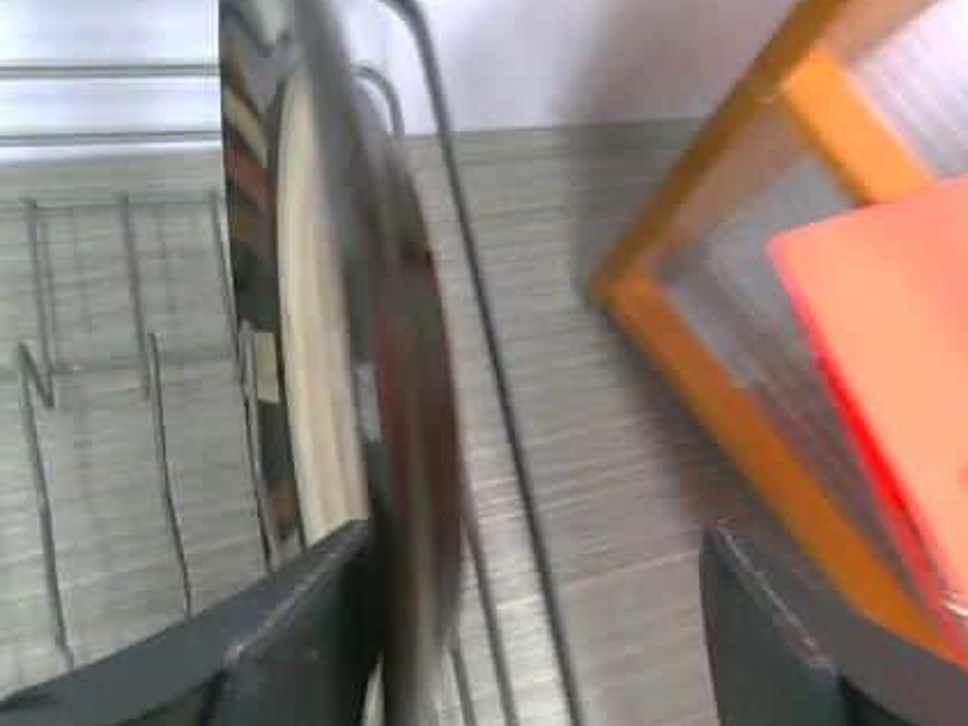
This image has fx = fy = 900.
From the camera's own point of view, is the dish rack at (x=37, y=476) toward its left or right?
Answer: left
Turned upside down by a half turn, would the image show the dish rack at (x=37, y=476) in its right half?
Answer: yes
